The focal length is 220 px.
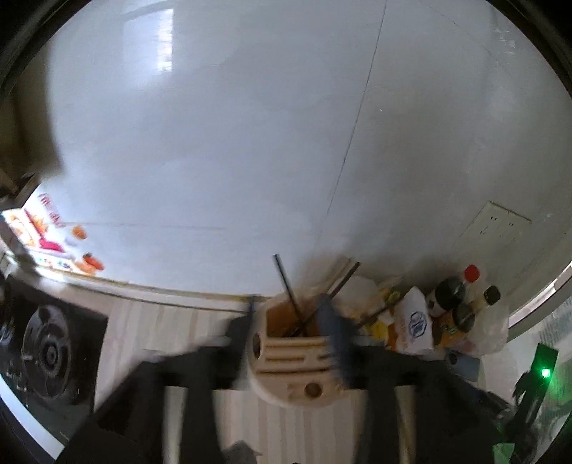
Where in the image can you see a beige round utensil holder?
(289, 361)

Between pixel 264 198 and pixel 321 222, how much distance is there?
8.9 cm

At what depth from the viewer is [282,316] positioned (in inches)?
10.46

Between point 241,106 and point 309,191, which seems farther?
point 309,191

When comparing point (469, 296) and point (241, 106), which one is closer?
point (241, 106)

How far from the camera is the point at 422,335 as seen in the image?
11.49 inches

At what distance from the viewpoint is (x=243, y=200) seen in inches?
10.30

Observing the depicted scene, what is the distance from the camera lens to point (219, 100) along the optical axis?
170mm

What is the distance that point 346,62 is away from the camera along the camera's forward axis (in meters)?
0.145

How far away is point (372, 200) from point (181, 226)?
0.265m

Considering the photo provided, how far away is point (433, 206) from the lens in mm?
288

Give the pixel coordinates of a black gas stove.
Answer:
(47, 350)

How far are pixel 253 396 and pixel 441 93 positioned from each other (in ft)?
1.821

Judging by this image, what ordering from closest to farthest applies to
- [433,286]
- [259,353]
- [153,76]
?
1. [153,76]
2. [259,353]
3. [433,286]

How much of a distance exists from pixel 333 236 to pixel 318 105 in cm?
19.4

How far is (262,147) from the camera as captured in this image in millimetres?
217

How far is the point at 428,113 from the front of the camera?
179mm

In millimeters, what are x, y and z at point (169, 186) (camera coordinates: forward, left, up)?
(227, 147, 65)

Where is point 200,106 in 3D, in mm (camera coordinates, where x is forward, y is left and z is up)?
(170, 90, 131)
